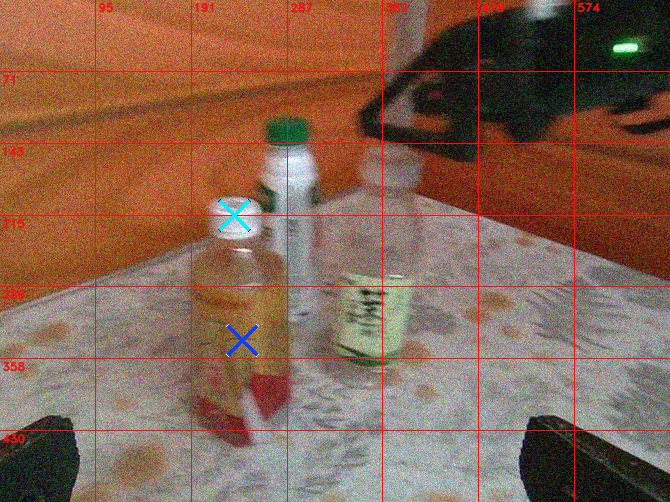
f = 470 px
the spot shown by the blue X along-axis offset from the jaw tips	0.182 metres
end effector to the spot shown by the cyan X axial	0.194 metres
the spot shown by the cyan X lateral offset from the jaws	Left 0.037 metres
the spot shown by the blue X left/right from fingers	Left 0.035 metres
